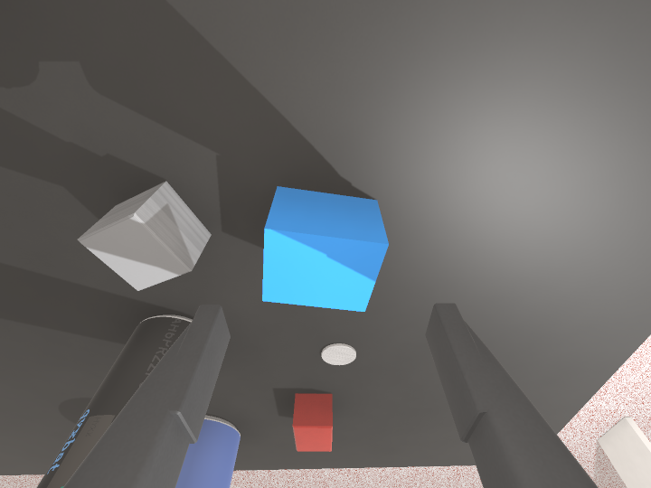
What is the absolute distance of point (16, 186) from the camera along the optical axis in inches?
5.39

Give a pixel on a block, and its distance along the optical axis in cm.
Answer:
[322, 249], 11.4 cm

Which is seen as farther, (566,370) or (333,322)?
(566,370)

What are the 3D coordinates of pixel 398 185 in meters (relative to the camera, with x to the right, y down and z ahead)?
(0.033, -0.027, 0.135)

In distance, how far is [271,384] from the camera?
245 mm

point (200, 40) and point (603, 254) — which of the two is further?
point (603, 254)

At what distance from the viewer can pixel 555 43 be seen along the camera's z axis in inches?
4.01

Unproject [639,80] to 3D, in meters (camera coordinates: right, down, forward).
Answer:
(0.115, -0.060, 0.108)

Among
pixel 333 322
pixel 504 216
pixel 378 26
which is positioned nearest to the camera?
pixel 378 26

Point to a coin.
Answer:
(338, 354)

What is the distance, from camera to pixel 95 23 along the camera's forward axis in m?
0.10

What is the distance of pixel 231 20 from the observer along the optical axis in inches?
3.89

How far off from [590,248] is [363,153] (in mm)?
133

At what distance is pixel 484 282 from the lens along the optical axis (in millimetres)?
172

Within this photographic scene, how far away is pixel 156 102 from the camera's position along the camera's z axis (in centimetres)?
11.5

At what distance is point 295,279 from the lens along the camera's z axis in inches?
4.88

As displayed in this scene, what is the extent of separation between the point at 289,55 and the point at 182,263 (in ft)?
0.30

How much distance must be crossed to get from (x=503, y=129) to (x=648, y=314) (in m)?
0.17

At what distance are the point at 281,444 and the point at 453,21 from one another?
38.1 centimetres
